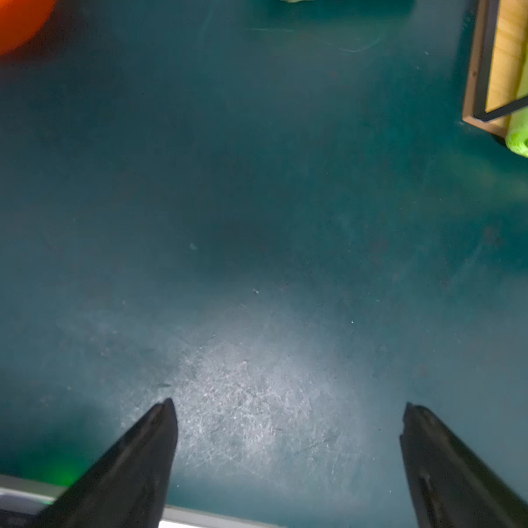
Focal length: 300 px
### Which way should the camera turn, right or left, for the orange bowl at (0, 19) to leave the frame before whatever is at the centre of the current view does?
right

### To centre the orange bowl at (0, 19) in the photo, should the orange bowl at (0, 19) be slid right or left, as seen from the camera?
right

